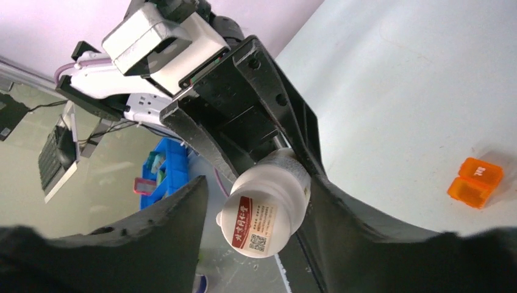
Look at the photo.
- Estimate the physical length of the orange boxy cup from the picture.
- 0.058 metres.
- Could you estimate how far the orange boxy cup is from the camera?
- Roughly 0.328 metres.
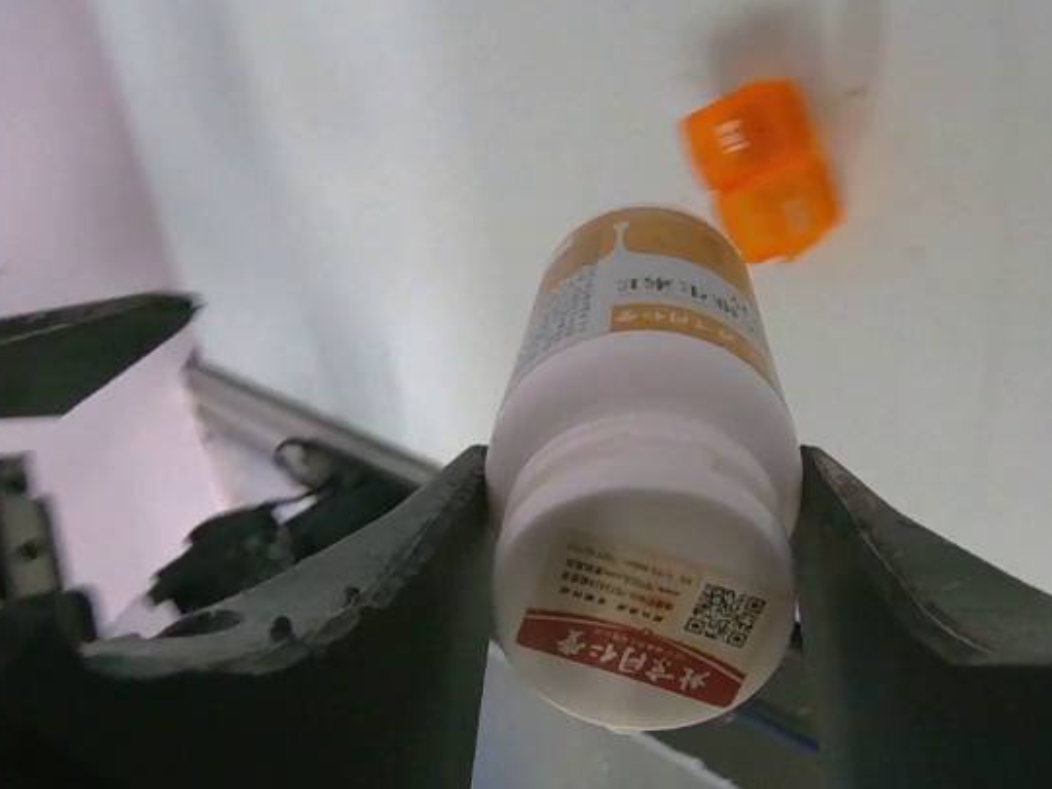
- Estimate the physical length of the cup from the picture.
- 0.061 metres.
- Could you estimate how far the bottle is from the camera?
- Roughly 0.107 metres.
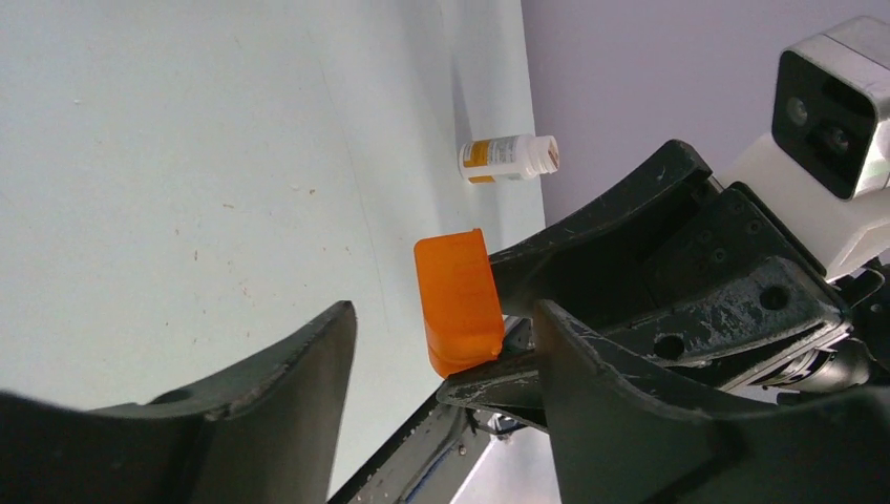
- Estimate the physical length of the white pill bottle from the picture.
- 0.114 metres.
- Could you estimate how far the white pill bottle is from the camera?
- Roughly 0.494 metres.
